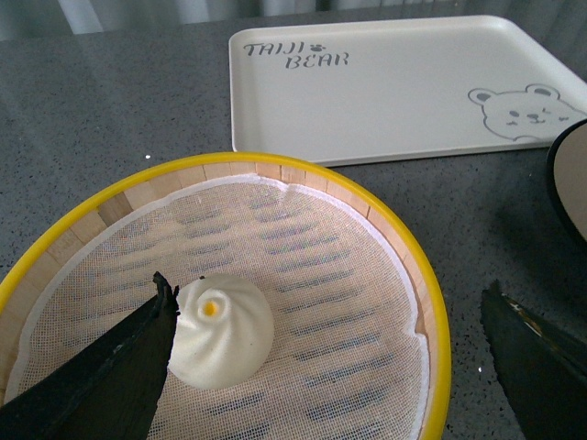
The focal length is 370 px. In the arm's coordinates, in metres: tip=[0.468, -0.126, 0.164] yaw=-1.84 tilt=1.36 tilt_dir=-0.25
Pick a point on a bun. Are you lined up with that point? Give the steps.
Bun: at (223, 332)
Spot straight below the gripper: (316, 429)
Gap right in the image ≈ -0.041 m
Gap up in the image ≈ 0.029 m
Image right, in the arm's axes = (cos(yaw), sin(yaw)) = (cos(-1.84), sin(-1.84)) = (-0.266, -0.964)
Image up, in the arm's axes = (-sin(yaw), cos(yaw)) = (0.964, -0.266)
Move = gap right × image right + gap up × image up = -0.041 × (-0.266, -0.964) + 0.029 × (0.964, -0.266) = (0.039, 0.032) m
Target = tip + move = (0.468, -0.126) + (0.039, 0.032) = (0.507, -0.094) m
Length of the move = √(0.039² + 0.032²) = 0.050 m
Lined up (within 0.02 m)? 0.050 ≥ 0.02, so no
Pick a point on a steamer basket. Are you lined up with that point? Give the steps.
Steamer basket: at (437, 315)
Spot straight below the gripper: (316, 429)
Gap right in the image ≈ 0.056 m
Gap up in the image ≈ 0.035 m
Image right, in the arm's axes = (cos(yaw), sin(yaw)) = (cos(-1.84), sin(-1.84)) = (-0.266, -0.964)
Image up, in the arm's axes = (-sin(yaw), cos(yaw)) = (0.964, -0.266)
Move = gap right × image right + gap up × image up = 0.056 × (-0.266, -0.964) + 0.035 × (0.964, -0.266) = (0.019, -0.063) m
Target = tip + move = (0.468, -0.126) + (0.019, -0.063) = (0.487, -0.189) m
Length of the move = √(0.019² + (-0.063)²) = 0.066 m
Lined up (within 0.02 m)? 0.066 ≥ 0.02, so no
